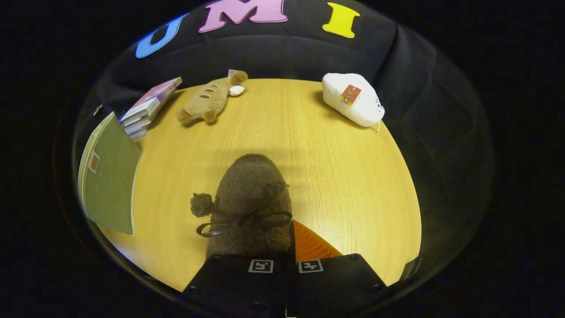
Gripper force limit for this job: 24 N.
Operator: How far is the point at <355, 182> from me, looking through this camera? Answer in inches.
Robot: approximately 10.0 inches
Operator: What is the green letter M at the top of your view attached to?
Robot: The letter M is pink, not green, and it is on the black backdrop.
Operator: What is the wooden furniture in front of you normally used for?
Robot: It is normally used as a surface for putting things on.
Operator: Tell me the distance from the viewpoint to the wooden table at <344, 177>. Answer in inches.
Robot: approximately 10.1 inches
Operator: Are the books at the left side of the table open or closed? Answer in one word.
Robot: Closed
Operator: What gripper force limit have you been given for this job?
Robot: 24 N
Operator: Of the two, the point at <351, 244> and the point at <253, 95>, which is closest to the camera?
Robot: the point at <351, 244>
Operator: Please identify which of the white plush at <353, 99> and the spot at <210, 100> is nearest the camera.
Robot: the white plush
